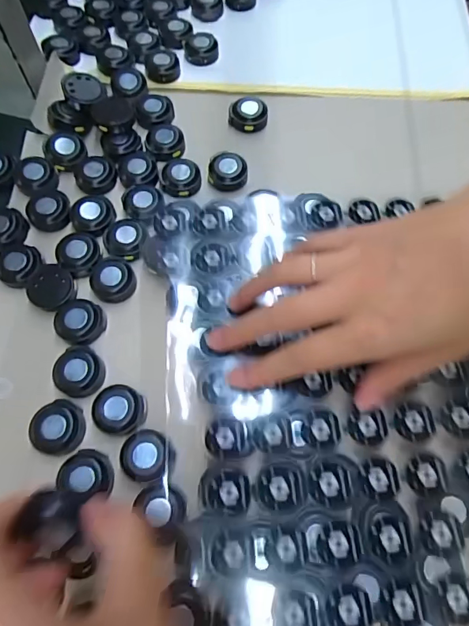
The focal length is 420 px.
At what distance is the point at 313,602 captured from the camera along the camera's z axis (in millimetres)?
209

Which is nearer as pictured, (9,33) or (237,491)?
(237,491)

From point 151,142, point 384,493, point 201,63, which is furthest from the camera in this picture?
point 201,63

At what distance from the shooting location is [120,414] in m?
0.24

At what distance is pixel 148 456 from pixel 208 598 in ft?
0.25

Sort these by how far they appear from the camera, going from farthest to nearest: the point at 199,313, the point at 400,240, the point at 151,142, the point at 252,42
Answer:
the point at 252,42 > the point at 151,142 > the point at 199,313 > the point at 400,240

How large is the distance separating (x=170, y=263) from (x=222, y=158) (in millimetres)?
96

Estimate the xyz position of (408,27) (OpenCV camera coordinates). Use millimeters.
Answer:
(196, -320, 471)

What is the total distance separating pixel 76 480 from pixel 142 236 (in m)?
0.16

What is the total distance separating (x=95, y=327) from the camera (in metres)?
0.27

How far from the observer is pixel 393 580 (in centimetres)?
21.3

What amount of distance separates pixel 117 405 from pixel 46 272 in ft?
0.34

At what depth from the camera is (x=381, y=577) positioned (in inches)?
8.40

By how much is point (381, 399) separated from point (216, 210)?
0.541 feet

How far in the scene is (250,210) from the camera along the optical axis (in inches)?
11.65

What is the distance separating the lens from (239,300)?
0.26 metres

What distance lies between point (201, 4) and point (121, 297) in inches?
11.44

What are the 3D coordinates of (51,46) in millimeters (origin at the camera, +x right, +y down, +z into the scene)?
(-149, -217, 342)

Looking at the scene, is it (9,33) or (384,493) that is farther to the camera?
(9,33)

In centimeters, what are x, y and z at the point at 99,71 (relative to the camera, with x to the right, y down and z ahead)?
(-11.2, -20.0, 34.7)

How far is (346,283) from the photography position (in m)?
0.21

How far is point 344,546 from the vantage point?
8.57 inches

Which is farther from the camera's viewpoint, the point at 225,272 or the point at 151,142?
the point at 151,142
